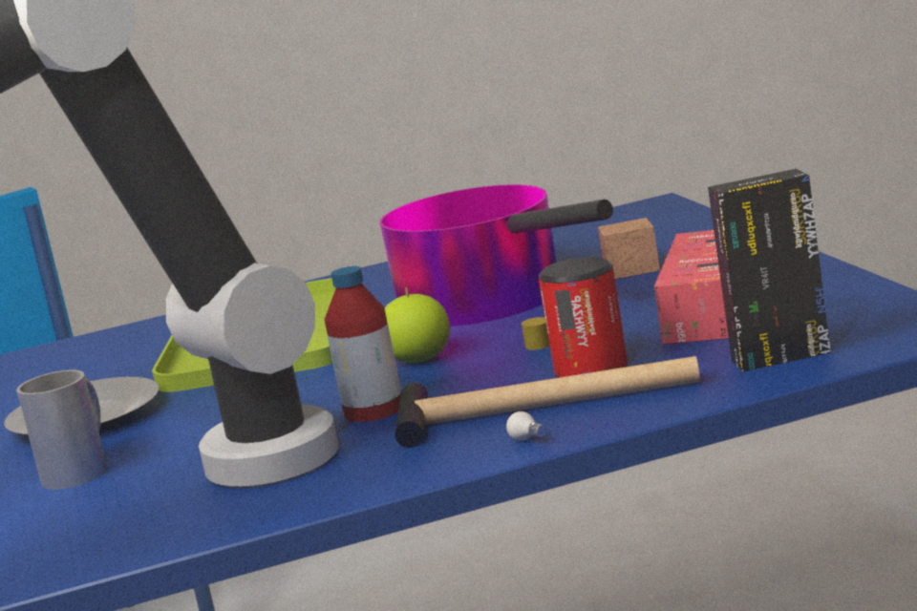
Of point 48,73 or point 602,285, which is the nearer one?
point 48,73

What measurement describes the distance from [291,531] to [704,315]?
1.683ft

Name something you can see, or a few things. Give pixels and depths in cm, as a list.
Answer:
- box (770,269): 159.0 cm
- can (583,316): 163.8 cm

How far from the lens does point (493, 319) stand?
6.304 ft

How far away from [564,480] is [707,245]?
43.4 centimetres

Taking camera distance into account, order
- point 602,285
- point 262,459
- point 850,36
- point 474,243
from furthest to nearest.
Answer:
1. point 850,36
2. point 474,243
3. point 602,285
4. point 262,459

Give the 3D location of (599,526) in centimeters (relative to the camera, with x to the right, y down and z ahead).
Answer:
(27.6, 43.3, 330.1)

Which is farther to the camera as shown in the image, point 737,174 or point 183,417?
point 737,174

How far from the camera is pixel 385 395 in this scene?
1.663 m

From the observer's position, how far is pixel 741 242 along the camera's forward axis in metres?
1.579

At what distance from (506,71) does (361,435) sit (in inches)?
112.68

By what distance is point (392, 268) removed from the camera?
6.468ft

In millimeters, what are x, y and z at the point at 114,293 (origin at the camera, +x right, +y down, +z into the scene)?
(-970, -34, 4750)

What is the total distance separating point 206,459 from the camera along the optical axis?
1562 mm

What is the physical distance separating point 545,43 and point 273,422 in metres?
2.929

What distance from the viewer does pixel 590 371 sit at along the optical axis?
65.09 inches

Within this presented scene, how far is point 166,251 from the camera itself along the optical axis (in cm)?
149.1

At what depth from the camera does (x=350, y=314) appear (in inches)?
64.54
